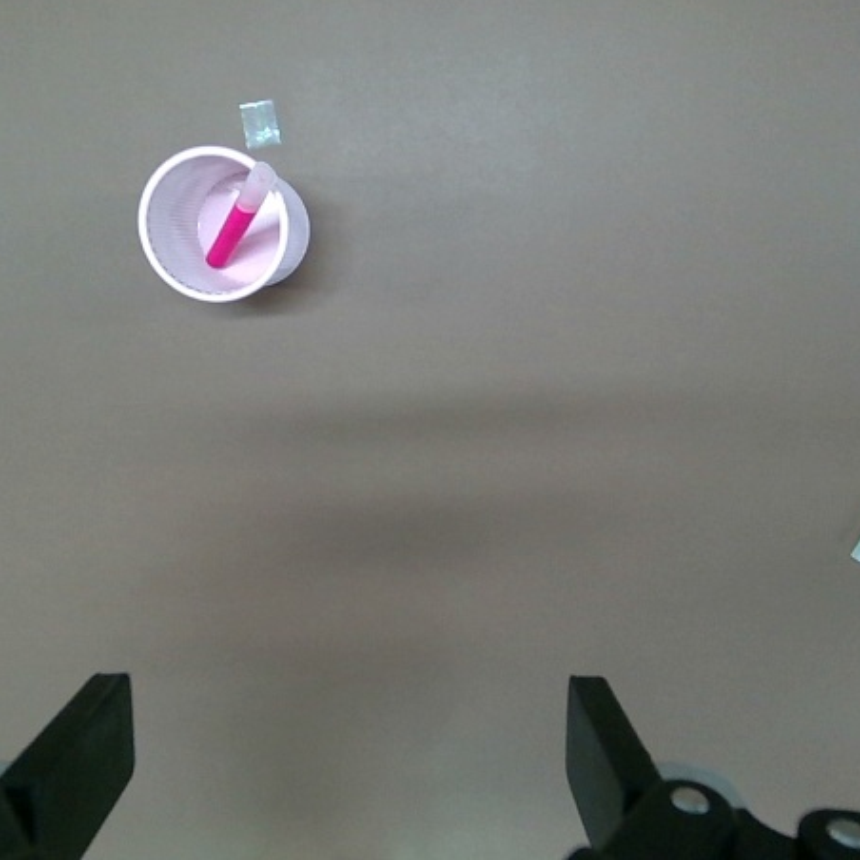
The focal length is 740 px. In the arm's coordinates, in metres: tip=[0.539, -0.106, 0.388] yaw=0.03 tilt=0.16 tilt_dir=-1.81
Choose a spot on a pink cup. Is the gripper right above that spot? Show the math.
Pink cup: at (175, 263)
Where the gripper would land: (408, 368)
Error right in the picture ≈ -0.145 m
Error up in the picture ≈ 0.081 m
Picture right, in the arm's axes = (cos(yaw), sin(yaw)) = (cos(0.03), sin(0.03)) = (1.000, 0.030)
Picture up, in the arm's axes = (-sin(yaw), cos(yaw)) = (-0.030, 1.000)
Move = error right × picture right + error up × picture up = -0.145 × (1.000, 0.030) + 0.081 × (-0.030, 1.000) = (-0.147, 0.077) m
Goal = tip + move = (0.539, -0.106) + (-0.147, 0.077) = (0.392, -0.029) m
Distance to move = √((-0.147)² + 0.077²) = 0.166 m
Lined up (within 0.02 m)? 0.166 ≥ 0.02, so no
